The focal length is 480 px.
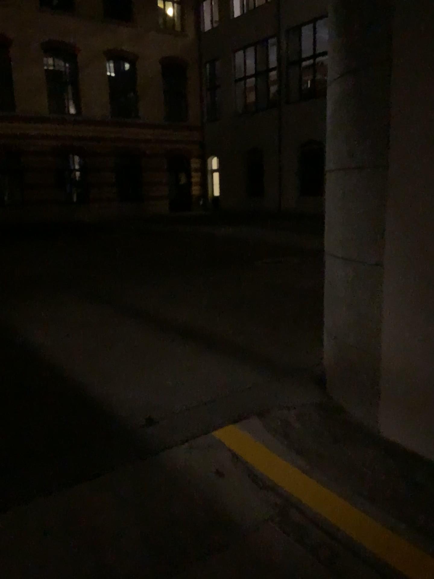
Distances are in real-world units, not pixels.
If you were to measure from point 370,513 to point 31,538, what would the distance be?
1.44 m

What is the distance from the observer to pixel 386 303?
257 cm

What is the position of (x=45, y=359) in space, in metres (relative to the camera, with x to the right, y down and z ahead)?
(-1.50, 0.67, 4.25)

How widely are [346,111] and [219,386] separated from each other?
6.49ft

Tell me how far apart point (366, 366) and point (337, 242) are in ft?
2.53

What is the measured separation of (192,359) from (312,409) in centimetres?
130

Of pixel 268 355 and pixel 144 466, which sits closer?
pixel 144 466

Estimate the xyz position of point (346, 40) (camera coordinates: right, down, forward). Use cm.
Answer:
(71, -132, 264)

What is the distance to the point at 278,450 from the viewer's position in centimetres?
261

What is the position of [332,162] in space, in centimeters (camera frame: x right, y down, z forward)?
(69, -72, 289)

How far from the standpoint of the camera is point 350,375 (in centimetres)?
294

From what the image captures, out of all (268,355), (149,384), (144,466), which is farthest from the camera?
(268,355)

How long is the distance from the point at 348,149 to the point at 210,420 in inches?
69.7

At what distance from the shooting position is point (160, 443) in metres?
2.70

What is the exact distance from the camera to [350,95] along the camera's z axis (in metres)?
2.62

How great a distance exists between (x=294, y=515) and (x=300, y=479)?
25 cm

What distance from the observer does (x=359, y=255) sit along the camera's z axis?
2.72 m

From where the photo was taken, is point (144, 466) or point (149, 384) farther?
point (149, 384)

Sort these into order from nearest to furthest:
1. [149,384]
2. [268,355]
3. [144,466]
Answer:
[144,466]
[149,384]
[268,355]

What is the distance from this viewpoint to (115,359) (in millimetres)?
4156

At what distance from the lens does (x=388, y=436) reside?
8.68 feet

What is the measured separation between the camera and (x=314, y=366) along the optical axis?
12.5 ft
